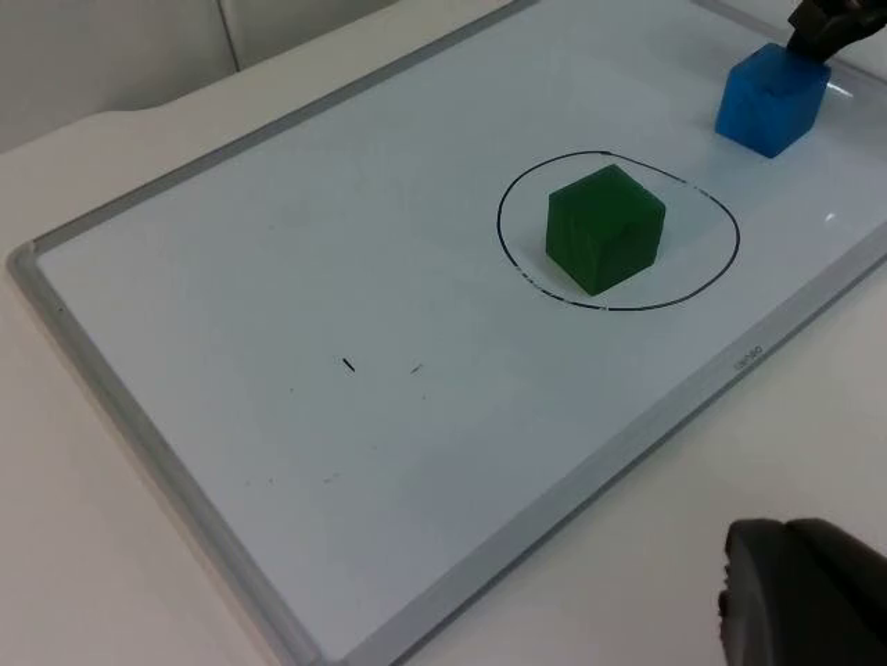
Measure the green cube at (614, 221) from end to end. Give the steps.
Actual span ≈ 7.3 cm
Edges: (551, 257), (657, 199)
Span in the image = sqrt((657 - 551)^2 + (257 - 199)^2) = 121 px
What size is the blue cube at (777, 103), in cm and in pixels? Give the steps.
Actual span ≈ 6.9 cm
Edges: (728, 82), (814, 119)
Span in the image = sqrt((814 - 728)^2 + (119 - 82)^2) = 94 px
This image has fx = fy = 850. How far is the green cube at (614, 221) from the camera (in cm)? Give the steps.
Depth = focal length * actual span / span in the image = 850 * 7.3 / 121 = 51.3 cm
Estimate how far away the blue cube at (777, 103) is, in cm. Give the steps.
Depth = focal length * actual span / span in the image = 850 * 6.9 / 94 = 62.4 cm
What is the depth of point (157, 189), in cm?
62.2
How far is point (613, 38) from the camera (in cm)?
71.8
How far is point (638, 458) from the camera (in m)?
0.45
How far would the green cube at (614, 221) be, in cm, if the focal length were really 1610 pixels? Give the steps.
Depth = focal length * actual span / span in the image = 1610 * 7.3 / 121 = 97.1 cm
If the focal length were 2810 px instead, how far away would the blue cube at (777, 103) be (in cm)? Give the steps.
Depth = focal length * actual span / span in the image = 2810 * 6.9 / 94 = 206.3 cm
